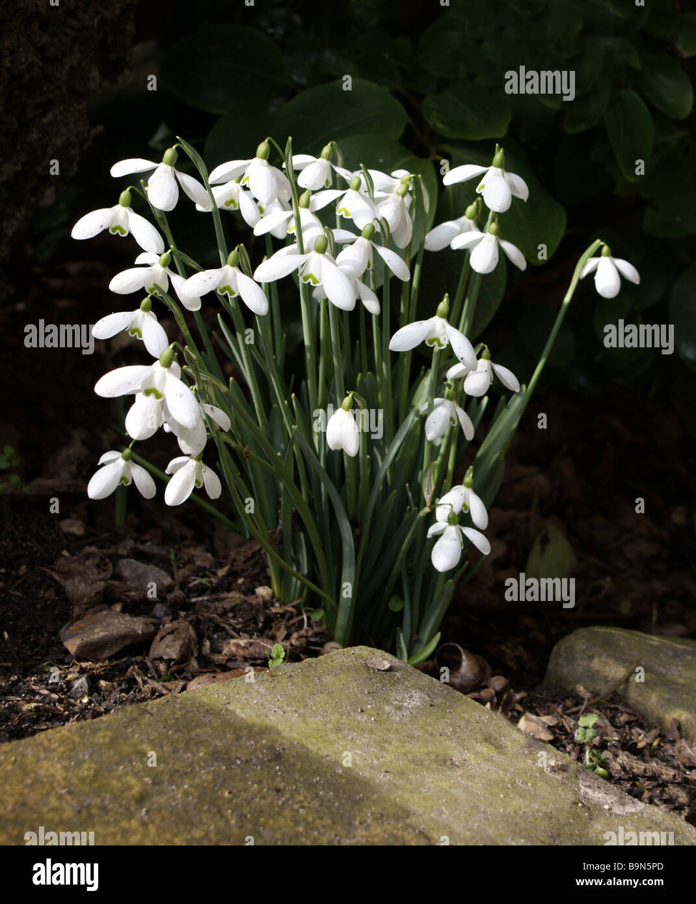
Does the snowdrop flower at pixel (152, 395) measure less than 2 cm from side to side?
no

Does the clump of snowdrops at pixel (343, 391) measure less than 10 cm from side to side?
no

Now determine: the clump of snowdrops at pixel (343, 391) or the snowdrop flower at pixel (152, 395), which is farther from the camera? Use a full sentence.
Of the clump of snowdrops at pixel (343, 391) and the snowdrop flower at pixel (152, 395), the one sitting further away is the clump of snowdrops.

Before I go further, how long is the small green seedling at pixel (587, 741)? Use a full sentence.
Taking its longest dimension, the small green seedling at pixel (587, 741) measures about 2.5 cm.

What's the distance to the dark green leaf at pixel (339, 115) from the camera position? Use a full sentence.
From the viewpoint of this photo, the dark green leaf at pixel (339, 115) is 52.2 cm away.

